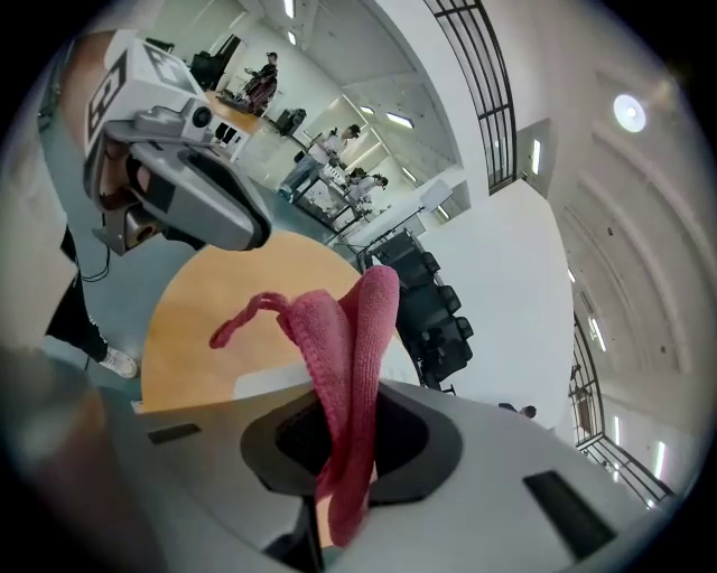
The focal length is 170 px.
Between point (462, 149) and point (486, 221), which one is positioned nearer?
point (462, 149)

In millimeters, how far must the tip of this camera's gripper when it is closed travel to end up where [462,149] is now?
3236

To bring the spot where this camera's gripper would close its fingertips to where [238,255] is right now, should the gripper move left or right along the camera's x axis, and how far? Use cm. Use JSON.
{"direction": "left", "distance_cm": 28.1}

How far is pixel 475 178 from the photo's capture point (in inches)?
89.28

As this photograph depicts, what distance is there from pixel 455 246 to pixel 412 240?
3.448 ft

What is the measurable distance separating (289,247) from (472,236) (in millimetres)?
3370

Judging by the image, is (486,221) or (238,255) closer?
(238,255)

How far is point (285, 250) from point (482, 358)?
10.193 ft

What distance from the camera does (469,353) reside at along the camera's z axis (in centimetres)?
229.8

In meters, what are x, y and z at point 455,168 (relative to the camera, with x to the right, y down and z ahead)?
(1.687, -2.062, 2.227)

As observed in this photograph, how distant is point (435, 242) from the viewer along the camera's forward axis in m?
3.18

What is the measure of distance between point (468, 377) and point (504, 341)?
81.2 centimetres

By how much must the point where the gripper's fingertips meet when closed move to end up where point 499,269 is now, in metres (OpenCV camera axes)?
(2.440, -0.434, 2.237)

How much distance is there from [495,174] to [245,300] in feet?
14.64

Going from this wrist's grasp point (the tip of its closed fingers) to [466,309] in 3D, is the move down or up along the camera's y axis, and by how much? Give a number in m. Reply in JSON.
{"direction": "down", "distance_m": 0.247}

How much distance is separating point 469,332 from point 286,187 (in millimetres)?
3420

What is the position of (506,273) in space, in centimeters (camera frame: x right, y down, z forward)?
(251.9, -30.0, 224.9)

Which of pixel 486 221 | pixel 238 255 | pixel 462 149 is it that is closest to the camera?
pixel 238 255

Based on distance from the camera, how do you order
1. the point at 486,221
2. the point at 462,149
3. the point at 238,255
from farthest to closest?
the point at 486,221
the point at 462,149
the point at 238,255

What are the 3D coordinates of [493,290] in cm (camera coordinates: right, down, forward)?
(229.6, -2.3, 235.2)

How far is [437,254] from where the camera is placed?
3090 millimetres

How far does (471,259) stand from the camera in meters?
2.67

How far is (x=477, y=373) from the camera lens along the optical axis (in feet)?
7.33

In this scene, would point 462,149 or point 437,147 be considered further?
point 437,147

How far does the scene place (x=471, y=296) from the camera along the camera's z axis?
8.433ft

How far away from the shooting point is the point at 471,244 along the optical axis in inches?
106.91

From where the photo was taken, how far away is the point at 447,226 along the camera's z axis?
3071 mm
